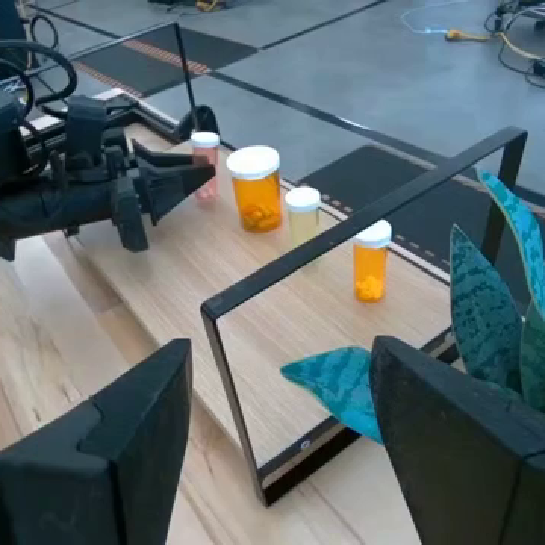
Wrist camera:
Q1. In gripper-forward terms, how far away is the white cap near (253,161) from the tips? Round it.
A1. 0.32 meters

